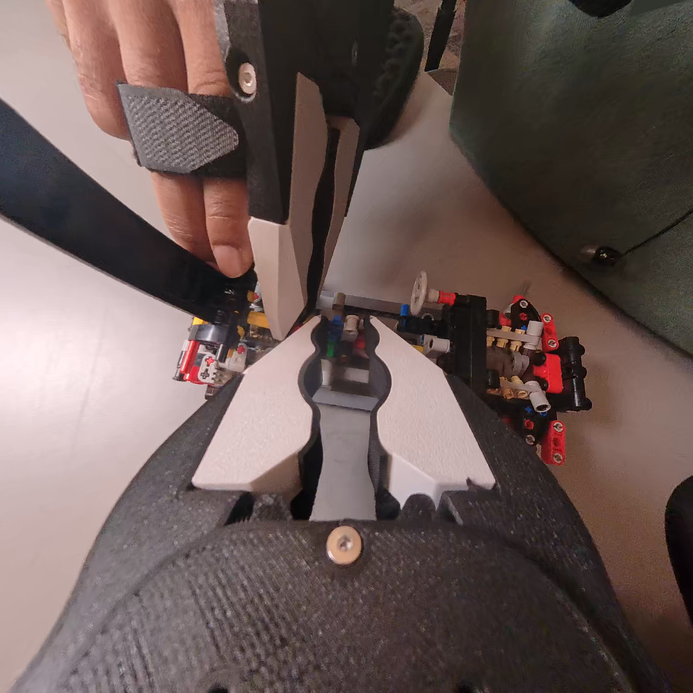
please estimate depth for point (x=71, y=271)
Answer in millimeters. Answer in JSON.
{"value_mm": 193}
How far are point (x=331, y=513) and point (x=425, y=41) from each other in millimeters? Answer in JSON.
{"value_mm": 1993}
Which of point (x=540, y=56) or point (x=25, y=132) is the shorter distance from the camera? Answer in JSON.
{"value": "point (x=25, y=132)"}
